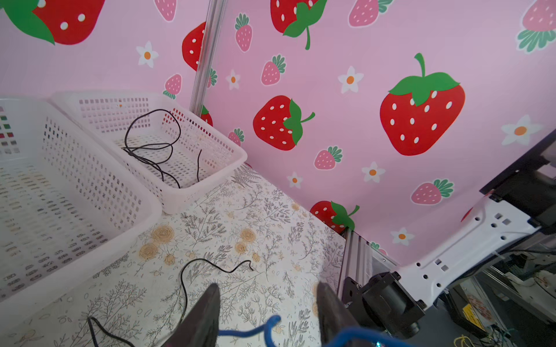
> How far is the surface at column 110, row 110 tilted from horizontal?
77°
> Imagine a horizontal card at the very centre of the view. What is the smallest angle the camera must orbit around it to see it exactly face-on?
62°
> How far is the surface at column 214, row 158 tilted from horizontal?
77°
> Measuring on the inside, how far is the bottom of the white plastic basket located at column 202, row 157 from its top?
10 centimeters
